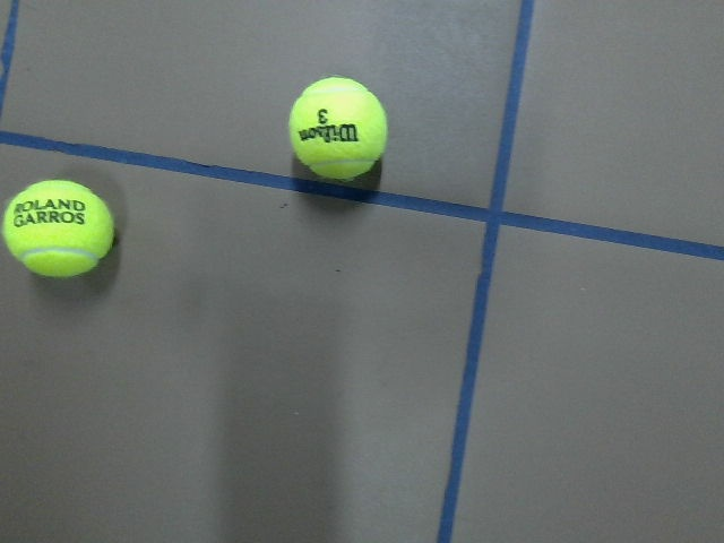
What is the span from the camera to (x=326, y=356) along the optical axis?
0.40m

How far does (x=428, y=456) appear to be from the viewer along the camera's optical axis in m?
0.39

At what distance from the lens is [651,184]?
0.39m

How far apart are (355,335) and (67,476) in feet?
0.81

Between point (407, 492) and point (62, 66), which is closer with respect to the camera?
point (407, 492)

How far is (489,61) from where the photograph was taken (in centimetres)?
39.9

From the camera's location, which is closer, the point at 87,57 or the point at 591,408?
the point at 591,408

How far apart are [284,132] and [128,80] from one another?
13.2 cm

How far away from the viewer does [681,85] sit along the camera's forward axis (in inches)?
15.40

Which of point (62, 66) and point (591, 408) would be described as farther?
point (62, 66)

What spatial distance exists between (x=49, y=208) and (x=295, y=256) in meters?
0.17

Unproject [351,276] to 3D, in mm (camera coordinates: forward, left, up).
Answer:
(398, 9, -5)

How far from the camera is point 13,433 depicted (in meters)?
0.41

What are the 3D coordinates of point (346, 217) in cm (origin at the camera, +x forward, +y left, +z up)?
(39.9, 1.3, 4.0)

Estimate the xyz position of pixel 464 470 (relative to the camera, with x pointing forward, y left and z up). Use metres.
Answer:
(0.388, -0.075, -0.148)

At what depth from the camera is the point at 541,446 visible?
386 mm

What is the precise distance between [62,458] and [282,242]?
238 mm

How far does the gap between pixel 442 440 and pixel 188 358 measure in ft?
0.67

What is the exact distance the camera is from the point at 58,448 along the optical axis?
1.324 ft

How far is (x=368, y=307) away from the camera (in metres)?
0.40

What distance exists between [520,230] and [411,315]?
10.4cm
